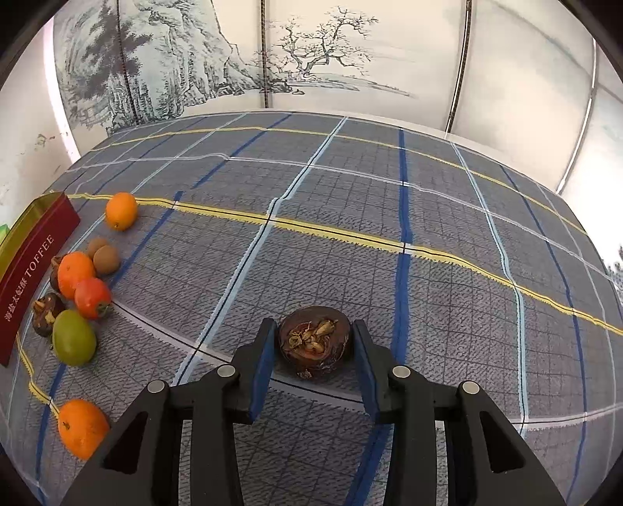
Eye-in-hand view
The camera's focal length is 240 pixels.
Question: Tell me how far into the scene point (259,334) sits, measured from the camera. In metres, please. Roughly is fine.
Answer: 0.10 metres

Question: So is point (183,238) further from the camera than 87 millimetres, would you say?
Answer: yes

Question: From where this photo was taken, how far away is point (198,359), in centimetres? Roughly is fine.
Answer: 12 centimetres

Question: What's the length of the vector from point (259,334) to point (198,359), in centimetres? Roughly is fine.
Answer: 5 centimetres

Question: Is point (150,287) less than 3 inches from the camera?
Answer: no

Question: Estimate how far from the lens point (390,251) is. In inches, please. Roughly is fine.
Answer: 7 inches

